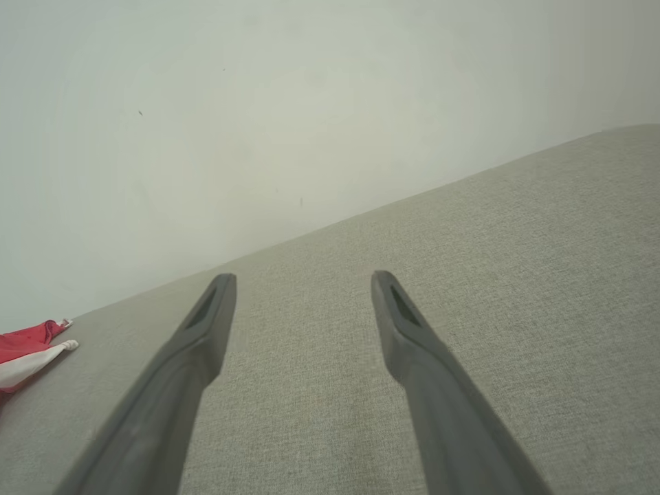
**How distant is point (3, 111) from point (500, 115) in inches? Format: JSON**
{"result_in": 34.1}

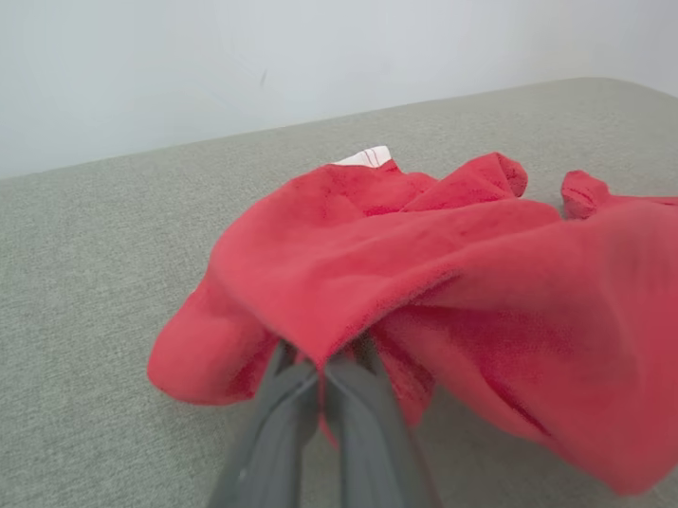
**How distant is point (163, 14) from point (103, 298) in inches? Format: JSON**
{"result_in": 15.8}

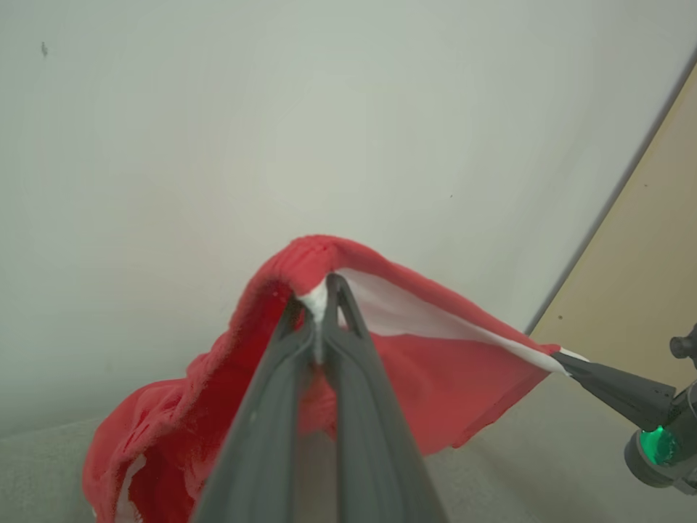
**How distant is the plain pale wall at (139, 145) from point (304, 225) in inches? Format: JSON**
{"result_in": 8.8}

